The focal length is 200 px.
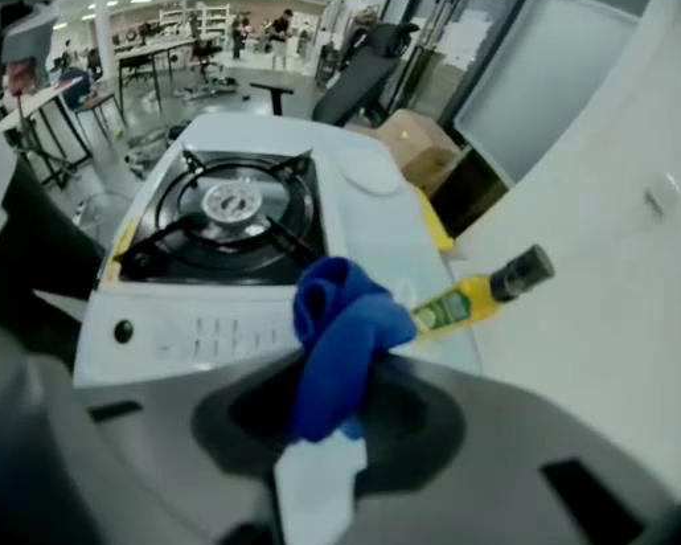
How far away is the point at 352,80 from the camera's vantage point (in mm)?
614

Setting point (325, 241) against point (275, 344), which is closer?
point (275, 344)

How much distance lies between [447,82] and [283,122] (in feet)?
5.522

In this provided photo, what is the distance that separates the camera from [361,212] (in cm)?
38.0

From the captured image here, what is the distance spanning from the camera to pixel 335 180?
39.9cm

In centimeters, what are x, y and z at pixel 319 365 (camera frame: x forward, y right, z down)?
(8.6, -0.9, 4.2)

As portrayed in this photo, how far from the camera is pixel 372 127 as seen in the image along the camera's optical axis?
228.5cm

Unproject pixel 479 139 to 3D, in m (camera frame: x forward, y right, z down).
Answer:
(1.026, 0.971, -0.878)

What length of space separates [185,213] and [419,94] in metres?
2.316

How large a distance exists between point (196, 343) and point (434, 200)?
6.685ft

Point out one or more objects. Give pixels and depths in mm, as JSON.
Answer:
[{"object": "boxy white portable stove", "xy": [220, 263], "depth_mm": 167}]

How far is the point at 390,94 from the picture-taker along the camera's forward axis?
1.810 metres

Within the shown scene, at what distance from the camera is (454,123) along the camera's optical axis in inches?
45.39

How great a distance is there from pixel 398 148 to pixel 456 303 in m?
1.167

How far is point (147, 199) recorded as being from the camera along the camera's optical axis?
6.59 inches

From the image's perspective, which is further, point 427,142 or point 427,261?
point 427,142

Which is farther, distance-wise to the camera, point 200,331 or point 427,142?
point 427,142

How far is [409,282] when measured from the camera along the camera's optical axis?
13.32 inches
